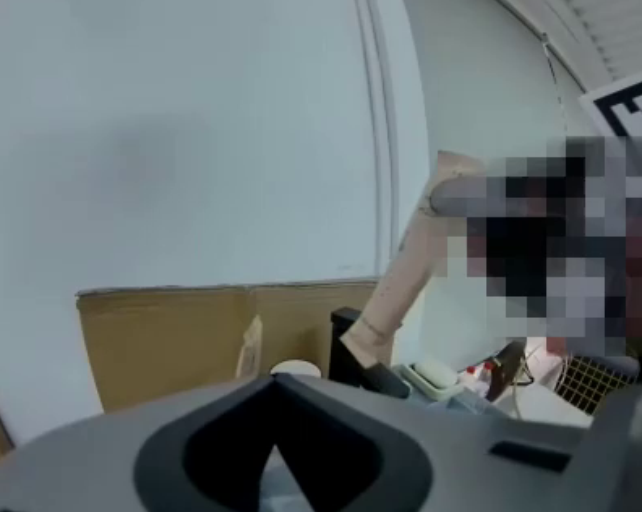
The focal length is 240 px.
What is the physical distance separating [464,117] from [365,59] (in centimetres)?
57.8

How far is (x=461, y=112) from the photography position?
2.727ft

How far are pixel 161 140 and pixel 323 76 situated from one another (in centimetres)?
34.8

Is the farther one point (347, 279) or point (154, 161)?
point (347, 279)

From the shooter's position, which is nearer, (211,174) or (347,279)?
(211,174)

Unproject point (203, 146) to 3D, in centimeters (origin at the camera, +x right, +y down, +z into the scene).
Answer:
(-19.8, -19.4, 37.0)

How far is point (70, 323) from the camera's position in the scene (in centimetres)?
29.6

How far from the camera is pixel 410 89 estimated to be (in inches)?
19.71

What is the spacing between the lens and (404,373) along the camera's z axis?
1.653 ft

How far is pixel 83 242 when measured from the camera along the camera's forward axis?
300 millimetres

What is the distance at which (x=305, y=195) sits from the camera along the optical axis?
1.487ft

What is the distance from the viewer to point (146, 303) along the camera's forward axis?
0.338m

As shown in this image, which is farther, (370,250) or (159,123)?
(370,250)

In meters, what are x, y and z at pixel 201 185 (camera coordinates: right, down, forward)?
(-0.201, -0.124, 0.377)

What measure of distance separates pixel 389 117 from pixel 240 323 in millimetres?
521

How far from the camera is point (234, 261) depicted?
1.352 feet

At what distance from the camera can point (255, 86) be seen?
1.295 ft

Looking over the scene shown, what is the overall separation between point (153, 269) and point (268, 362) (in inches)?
10.51

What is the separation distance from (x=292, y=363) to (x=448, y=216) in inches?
12.13

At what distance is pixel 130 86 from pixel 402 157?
1.819 ft

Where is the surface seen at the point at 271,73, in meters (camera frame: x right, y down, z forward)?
(-0.082, -0.356, 0.404)
